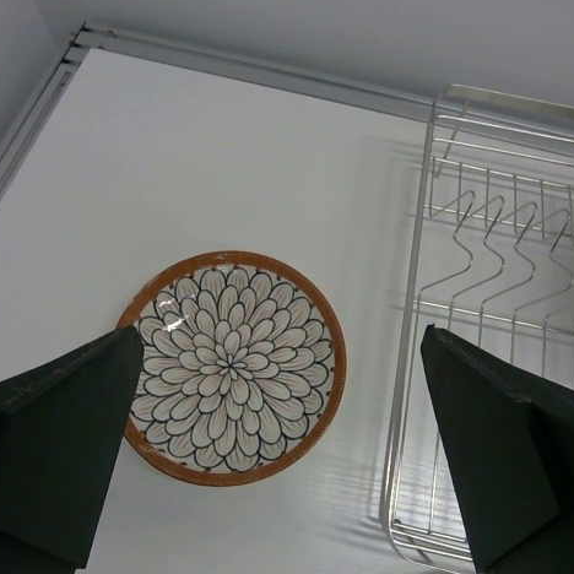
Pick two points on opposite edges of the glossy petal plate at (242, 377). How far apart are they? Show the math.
Physical size ≈ 20.4 cm
Edges: (227, 251), (240, 484)
Apparent size = √((240 − 227)² + (484 − 251)²) = 233 px
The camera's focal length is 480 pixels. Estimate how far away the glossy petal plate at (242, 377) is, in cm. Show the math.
Distance from the camera = focal length × physical size ÷ apparent size = 480 × 20.4 ÷ 233 = 42.0 cm
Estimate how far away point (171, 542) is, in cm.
38.1
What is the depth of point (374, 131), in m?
0.567
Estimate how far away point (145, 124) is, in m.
0.555
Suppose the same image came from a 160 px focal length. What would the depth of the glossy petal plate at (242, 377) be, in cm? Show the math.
Distance from the camera = focal length × physical size ÷ apparent size = 160 × 20.4 ÷ 233 = 14.0 cm
